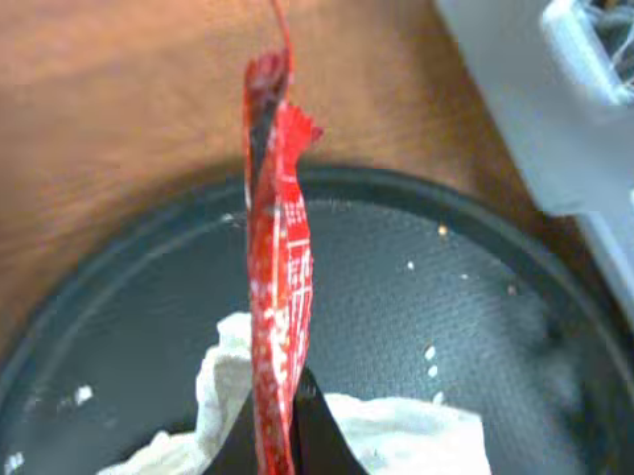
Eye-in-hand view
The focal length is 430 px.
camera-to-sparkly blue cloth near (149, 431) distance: not visible
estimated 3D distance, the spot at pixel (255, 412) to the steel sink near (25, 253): not found
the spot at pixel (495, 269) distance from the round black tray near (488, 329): 1.3 in
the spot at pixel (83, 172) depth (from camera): 8.8 in
